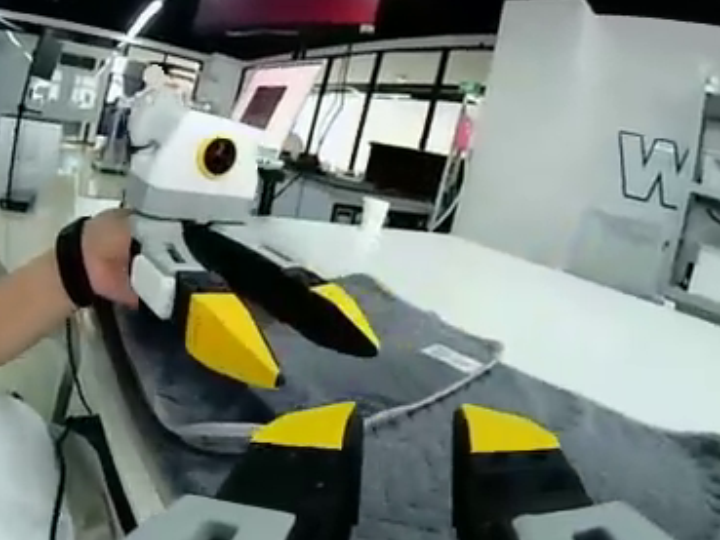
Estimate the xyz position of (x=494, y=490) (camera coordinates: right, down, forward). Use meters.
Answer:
(0.027, 0.048, 0.076)

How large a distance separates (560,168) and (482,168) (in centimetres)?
61.1

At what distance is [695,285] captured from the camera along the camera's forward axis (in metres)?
1.691

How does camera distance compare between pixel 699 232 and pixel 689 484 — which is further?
pixel 699 232

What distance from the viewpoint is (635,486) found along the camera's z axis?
0.663 ft

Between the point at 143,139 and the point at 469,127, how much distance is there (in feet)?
9.919

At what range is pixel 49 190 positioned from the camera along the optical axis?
10.087ft

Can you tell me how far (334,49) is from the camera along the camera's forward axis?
5211mm

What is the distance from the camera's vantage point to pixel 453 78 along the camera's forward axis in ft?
12.764

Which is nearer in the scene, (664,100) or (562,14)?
(664,100)

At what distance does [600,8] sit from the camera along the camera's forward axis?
2.243 m

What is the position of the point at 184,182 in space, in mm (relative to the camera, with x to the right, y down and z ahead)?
(-100, -47, 214)

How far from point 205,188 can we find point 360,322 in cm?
11.8

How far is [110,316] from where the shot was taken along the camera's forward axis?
0.962 feet

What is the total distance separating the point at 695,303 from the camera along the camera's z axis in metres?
1.580

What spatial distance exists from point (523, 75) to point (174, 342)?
3.102 m

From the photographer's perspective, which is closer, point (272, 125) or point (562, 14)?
point (272, 125)
